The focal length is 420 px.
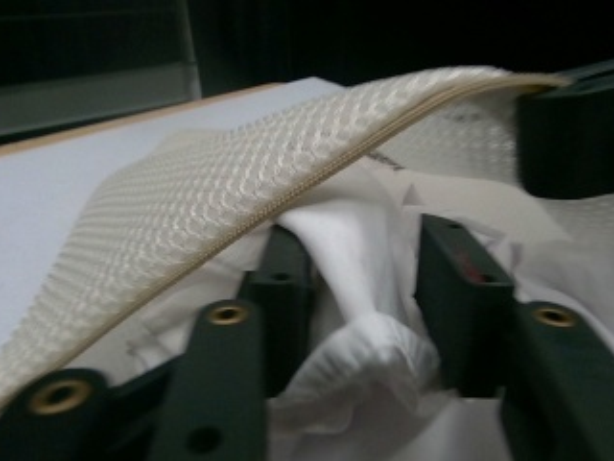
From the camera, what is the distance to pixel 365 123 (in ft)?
0.305

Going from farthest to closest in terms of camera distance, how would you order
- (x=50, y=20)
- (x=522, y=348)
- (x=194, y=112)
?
(x=50, y=20), (x=194, y=112), (x=522, y=348)

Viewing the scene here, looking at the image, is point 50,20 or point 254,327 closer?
point 254,327

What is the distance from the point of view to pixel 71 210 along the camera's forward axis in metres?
0.291

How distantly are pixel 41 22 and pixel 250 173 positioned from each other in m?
1.580

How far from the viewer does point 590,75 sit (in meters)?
0.094

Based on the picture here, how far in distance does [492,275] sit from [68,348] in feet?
0.307

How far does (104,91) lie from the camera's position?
149.2 centimetres

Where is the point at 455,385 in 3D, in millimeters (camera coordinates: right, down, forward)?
(30, 31, 82)

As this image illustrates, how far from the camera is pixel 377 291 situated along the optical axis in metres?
0.093

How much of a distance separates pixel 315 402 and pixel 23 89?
1.642 m

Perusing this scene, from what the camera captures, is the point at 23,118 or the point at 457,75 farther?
the point at 23,118

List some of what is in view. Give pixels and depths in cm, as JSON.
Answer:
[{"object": "white cloth", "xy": [369, 367], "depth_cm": 8.1}]

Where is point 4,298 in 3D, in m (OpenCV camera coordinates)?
(-0.157, 0.035, 0.222)

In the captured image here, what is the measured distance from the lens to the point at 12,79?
4.384 feet

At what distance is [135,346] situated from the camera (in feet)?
0.595

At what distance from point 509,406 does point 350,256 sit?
0.139 feet

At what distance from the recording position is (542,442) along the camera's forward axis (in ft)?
0.200
